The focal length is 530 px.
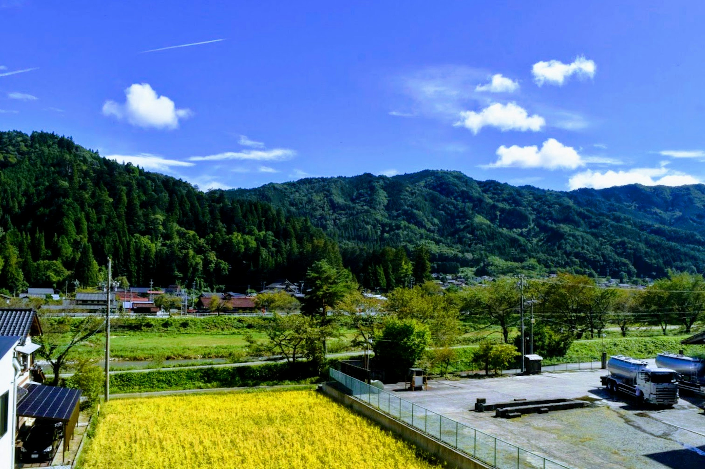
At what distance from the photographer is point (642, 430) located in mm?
19219

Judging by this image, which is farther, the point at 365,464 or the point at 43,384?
the point at 43,384

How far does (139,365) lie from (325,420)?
75.6 feet

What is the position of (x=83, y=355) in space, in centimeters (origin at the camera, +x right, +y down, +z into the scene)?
(-2052, 924, 4016)

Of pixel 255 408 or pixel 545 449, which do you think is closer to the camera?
pixel 545 449

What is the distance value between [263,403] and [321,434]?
730 centimetres

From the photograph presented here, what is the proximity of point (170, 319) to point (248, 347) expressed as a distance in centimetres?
2848

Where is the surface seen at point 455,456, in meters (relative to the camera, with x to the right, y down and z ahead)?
(3.23, 6.95, 16.41)

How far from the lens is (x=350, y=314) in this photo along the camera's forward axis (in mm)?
40469

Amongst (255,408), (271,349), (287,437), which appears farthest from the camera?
(271,349)

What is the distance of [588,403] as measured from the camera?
23703 millimetres

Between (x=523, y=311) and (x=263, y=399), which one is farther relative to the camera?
(x=523, y=311)

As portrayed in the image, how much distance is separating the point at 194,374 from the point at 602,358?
27878 millimetres

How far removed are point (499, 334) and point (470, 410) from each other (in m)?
34.7

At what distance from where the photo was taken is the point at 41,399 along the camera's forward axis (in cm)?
1723

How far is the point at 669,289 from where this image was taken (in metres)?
56.4

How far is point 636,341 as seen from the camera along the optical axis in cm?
4350

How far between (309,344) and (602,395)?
58.0 ft

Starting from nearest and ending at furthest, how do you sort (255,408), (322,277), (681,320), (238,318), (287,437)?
(287,437), (255,408), (322,277), (681,320), (238,318)

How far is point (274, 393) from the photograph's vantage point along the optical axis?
3027 centimetres

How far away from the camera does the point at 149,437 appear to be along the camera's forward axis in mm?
20375

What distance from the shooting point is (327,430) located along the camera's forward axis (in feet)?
69.4

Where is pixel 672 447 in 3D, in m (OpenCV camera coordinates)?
(10.36, 6.89, 17.00)
